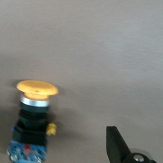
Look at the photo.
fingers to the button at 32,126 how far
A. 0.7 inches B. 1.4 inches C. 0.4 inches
B
